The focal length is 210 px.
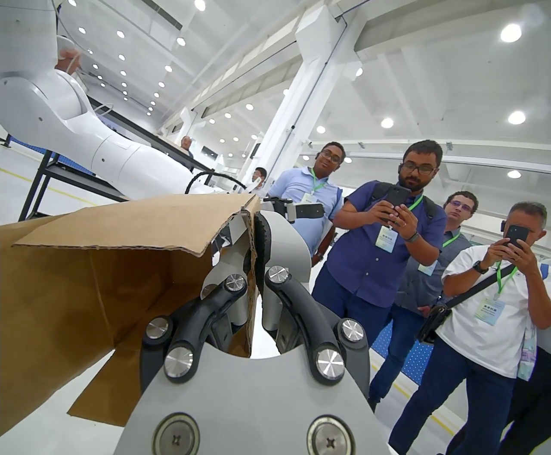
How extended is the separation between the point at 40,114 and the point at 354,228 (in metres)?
1.148

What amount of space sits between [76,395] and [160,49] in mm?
6598

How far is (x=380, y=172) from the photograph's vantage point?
13.147 ft

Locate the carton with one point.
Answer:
(107, 266)

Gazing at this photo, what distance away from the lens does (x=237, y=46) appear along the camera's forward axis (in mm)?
4122

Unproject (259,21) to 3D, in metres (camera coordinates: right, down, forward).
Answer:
(-0.052, -3.585, 3.465)

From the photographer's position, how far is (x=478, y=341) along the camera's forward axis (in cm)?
89.4

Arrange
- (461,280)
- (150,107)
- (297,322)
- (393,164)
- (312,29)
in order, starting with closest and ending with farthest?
(297,322), (461,280), (312,29), (393,164), (150,107)

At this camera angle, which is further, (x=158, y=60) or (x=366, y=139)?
(x=158, y=60)

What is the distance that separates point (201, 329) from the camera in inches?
2.68

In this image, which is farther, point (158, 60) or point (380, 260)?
point (158, 60)

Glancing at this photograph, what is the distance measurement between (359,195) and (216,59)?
526.6 centimetres

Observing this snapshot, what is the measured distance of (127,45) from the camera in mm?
4763

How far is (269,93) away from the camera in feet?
13.561

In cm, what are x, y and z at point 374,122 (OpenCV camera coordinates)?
(223.2, -200.5, 397.9)

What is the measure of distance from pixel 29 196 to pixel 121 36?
612.6 centimetres

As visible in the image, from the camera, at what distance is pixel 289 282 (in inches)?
3.12

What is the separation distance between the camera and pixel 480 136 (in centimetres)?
303.7
